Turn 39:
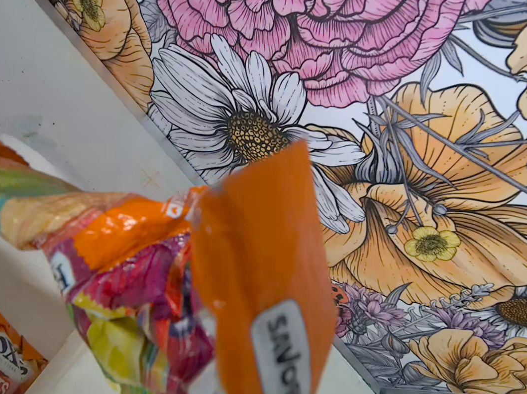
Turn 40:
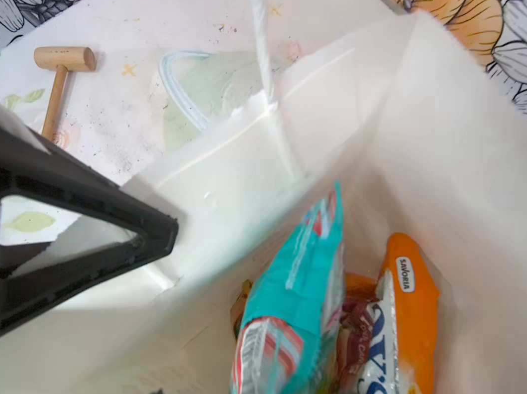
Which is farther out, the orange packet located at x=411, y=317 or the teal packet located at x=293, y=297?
The orange packet.
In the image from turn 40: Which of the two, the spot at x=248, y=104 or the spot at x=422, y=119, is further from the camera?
The spot at x=422, y=119.
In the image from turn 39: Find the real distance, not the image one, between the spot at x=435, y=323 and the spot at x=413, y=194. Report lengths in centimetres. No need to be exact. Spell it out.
Twenty-three centimetres.
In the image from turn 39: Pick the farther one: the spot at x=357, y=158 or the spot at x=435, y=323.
The spot at x=435, y=323.
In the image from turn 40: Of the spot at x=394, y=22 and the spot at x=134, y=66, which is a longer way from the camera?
The spot at x=134, y=66.
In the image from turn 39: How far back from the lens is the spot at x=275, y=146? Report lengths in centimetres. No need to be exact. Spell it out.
Forty-five centimetres.
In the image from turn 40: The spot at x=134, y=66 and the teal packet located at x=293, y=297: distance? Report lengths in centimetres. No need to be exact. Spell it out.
Forty-three centimetres.
